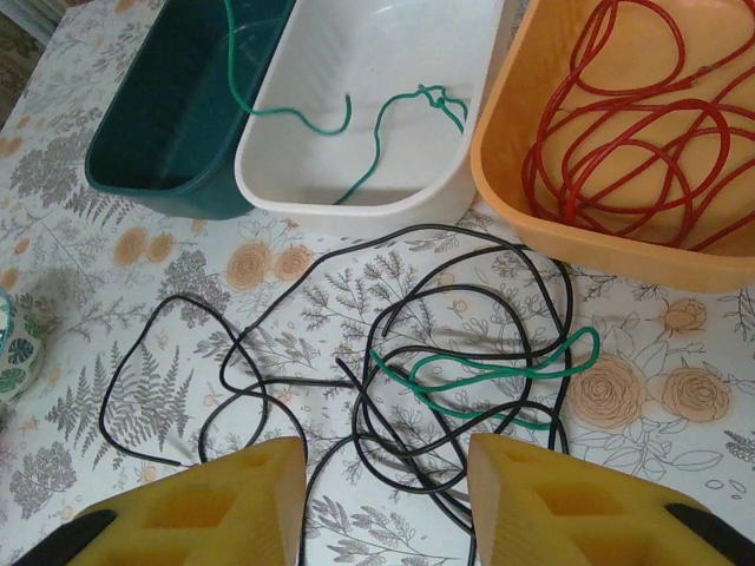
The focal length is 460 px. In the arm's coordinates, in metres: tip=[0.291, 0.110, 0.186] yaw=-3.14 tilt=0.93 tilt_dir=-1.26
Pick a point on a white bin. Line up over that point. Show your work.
White bin: at (354, 47)
Where the gripper would land: (511, 478)
Error right in the image ≈ -0.084 m
Error up in the image ≈ 0.342 m
Image right, in the arm's axes = (cos(yaw), sin(yaw)) = (cos(-3.14), sin(-3.14)) = (-1.000, -0.002)
Image up, in the arm's axes = (-sin(yaw), cos(yaw)) = (0.002, -1.000)
Move = error right × image right + error up × image up = -0.084 × (-1.000, -0.002) + 0.342 × (0.002, -1.000) = (0.085, -0.342) m
Goal = tip + move = (0.291, 0.110) + (0.085, -0.342) = (0.376, -0.232) m
Distance to move = √(0.085² + (-0.342)²) = 0.352 m
Already lined up (within 0.02 m)? 0.352 ≥ 0.02, so no
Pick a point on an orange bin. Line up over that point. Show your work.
Orange bin: at (507, 159)
Where the gripper would land: (511, 478)
Error right in the image ≈ 0.026 m
Error up in the image ≈ 0.172 m
Image right, in the arm's axes = (cos(yaw), sin(yaw)) = (cos(-3.14), sin(-3.14)) = (-1.000, -0.002)
Image up, in the arm's axes = (-sin(yaw), cos(yaw)) = (0.002, -1.000)
Move = error right × image right + error up × image up = 0.026 × (-1.000, -0.002) + 0.172 × (0.002, -1.000) = (-0.026, -0.172) m
Goal = tip + move = (0.291, 0.110) + (-0.026, -0.172) = (0.265, -0.062) m
Distance to move = √((-0.026)² + (-0.172)²) = 0.174 m
Already lined up (within 0.02 m)? 0.174 ≥ 0.02, so no
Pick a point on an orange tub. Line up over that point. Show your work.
Orange tub: at (555, 201)
Where the gripper would land: (511, 478)
Error right in the image ≈ 0.047 m
Error up in the image ≈ 0.153 m
Image right, in the arm's axes = (cos(yaw), sin(yaw)) = (cos(-3.14), sin(-3.14)) = (-1.000, -0.002)
Image up, in the arm's axes = (-sin(yaw), cos(yaw)) = (0.002, -1.000)
Move = error right × image right + error up × image up = 0.047 × (-1.000, -0.002) + 0.153 × (0.002, -1.000) = (-0.047, -0.153) m
Goal = tip + move = (0.291, 0.110) + (-0.047, -0.153) = (0.244, -0.043) m
Distance to move = √((-0.047)² + (-0.153)²) = 0.160 m
Already lined up (within 0.02 m)? 0.160 ≥ 0.02, so no
